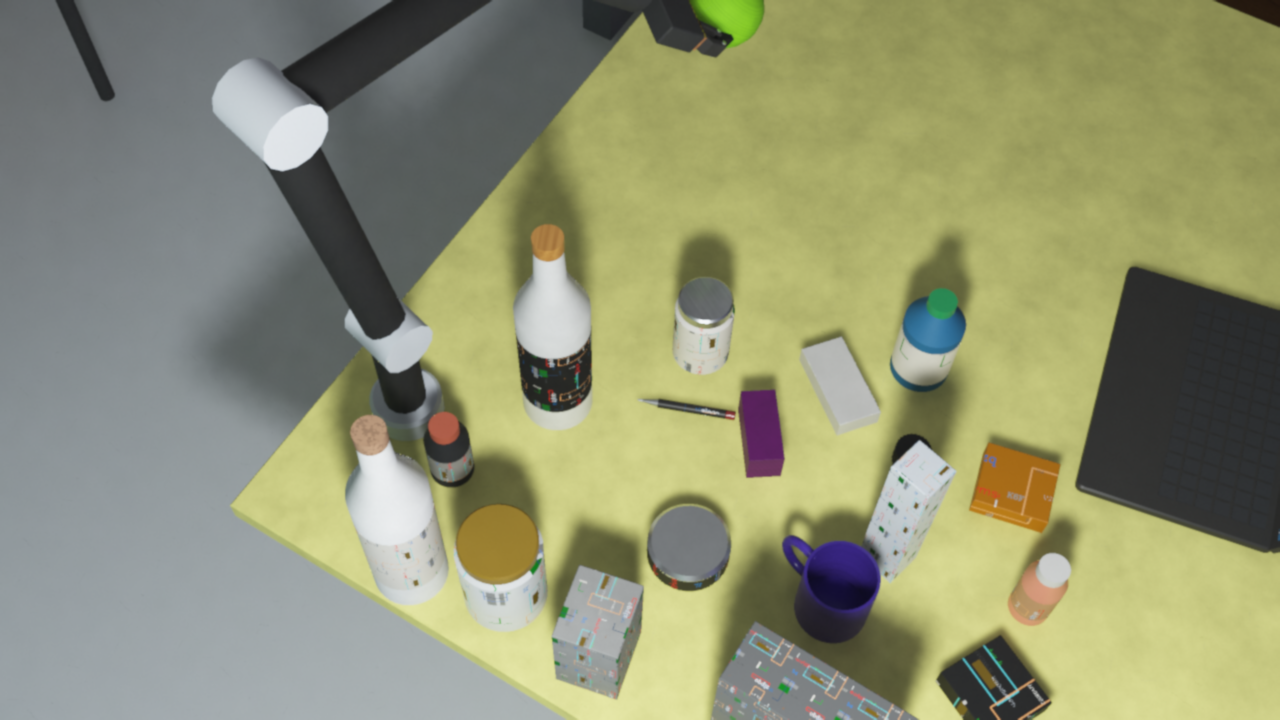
[request] Guess how far the bottle at (553, 337) is from the lens.
[1] 137 cm [2] 209 cm
[reply] 1
[request] i need the depth for the spot at (1021, 470)
[1] 149 cm [2] 281 cm
[reply] 1
[request] Order the box at (1015, 487) and the spot at (573, 50) by distance to the camera: which is closest?
[1] the spot at (573, 50) [2] the box at (1015, 487)
[reply] 2
[request] So how far away from us is the spot at (956, 495) in this picture?
[1] 150 cm [2] 70 cm
[reply] 1
